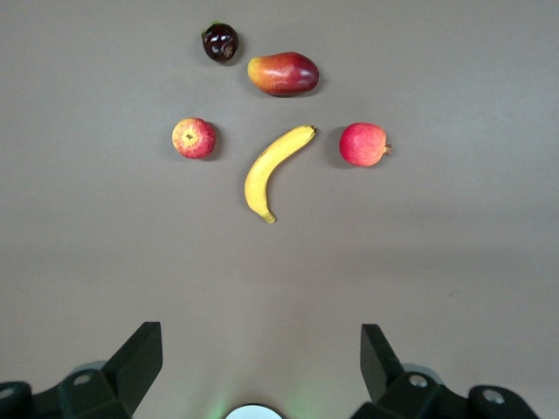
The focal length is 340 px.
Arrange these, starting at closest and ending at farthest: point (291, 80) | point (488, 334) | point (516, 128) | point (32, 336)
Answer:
1. point (291, 80)
2. point (516, 128)
3. point (488, 334)
4. point (32, 336)

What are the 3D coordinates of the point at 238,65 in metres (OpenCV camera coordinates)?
(-0.078, -0.268, 0.609)

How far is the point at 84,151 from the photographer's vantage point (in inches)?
25.61

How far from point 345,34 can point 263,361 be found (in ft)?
2.145

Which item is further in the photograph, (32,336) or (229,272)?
(32,336)

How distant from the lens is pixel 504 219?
629 mm

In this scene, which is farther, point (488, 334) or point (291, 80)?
point (488, 334)

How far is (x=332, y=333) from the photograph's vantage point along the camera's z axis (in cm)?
68.8

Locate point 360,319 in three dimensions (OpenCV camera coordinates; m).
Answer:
(0.157, 0.215, 0.680)

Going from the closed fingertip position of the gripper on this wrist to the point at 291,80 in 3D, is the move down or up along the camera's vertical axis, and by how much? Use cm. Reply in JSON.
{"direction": "up", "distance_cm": 28.3}

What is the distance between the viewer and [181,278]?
68.5 centimetres

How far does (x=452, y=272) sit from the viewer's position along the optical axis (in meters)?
0.652

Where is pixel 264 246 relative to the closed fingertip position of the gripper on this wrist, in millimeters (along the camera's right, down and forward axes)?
(-25, 3, 500)

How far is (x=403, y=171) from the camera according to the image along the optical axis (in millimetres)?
624

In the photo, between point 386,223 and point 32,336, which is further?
point 32,336

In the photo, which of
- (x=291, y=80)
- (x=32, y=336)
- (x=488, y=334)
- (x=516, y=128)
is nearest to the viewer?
(x=291, y=80)

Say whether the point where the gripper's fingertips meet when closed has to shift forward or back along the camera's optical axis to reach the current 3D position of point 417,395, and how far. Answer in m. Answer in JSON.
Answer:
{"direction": "back", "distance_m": 0.067}

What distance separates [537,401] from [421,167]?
54.5 centimetres

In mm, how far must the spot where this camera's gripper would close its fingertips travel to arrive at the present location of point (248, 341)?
577

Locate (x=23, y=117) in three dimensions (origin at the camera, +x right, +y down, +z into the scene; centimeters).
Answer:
(-49.8, -18.5, 64.5)

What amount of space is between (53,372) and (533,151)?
107.2 centimetres

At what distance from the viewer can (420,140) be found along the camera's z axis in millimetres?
613

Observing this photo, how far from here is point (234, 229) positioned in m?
0.661

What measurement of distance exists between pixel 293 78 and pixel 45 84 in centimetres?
47.0

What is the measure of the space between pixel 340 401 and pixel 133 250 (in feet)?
1.755

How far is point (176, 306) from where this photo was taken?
69.6 centimetres

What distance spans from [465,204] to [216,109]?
496mm
